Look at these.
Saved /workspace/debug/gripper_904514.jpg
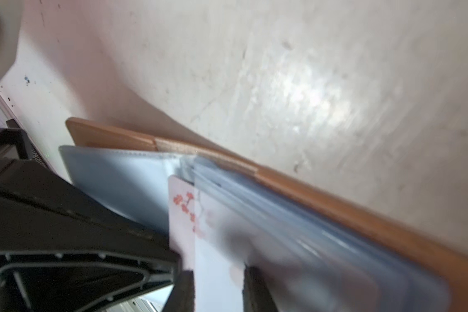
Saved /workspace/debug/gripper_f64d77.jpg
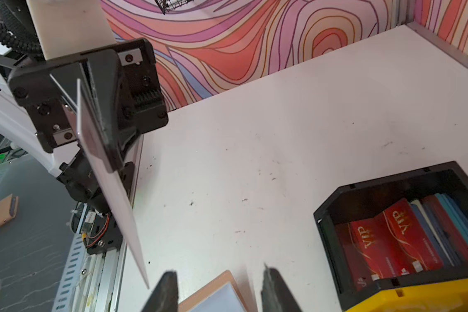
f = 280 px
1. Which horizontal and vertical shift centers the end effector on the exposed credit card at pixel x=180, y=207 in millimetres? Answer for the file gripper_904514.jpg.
Left: 18 millimeters, then up: 9 millimeters
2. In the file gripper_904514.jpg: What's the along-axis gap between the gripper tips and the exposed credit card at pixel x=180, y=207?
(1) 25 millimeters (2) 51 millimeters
1
